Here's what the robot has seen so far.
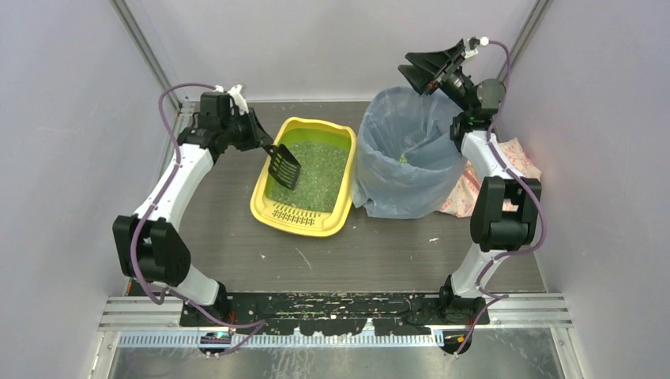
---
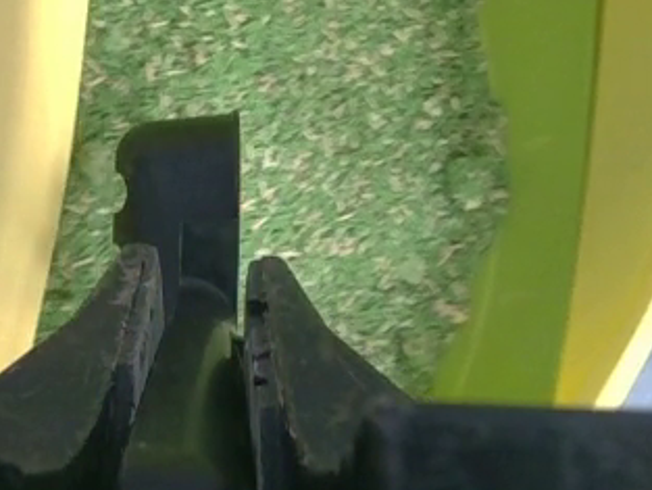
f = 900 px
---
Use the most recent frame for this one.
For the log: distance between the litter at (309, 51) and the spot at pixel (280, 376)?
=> About 29.6cm.
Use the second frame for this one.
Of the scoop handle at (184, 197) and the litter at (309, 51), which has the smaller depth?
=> The scoop handle.
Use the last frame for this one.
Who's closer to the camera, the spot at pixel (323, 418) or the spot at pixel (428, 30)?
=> The spot at pixel (323, 418).
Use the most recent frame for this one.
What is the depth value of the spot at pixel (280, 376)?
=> About 9.1cm.
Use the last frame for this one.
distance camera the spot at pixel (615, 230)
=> About 35.9cm.
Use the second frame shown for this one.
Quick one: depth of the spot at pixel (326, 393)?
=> About 8.6cm.
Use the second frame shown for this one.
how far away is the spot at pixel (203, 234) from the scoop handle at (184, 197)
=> About 1.0cm.
